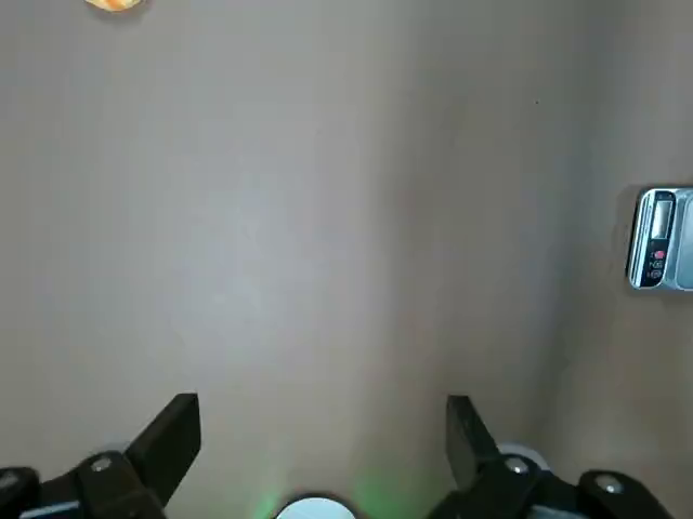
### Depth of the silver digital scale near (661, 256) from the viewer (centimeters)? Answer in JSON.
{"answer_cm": 60.9}

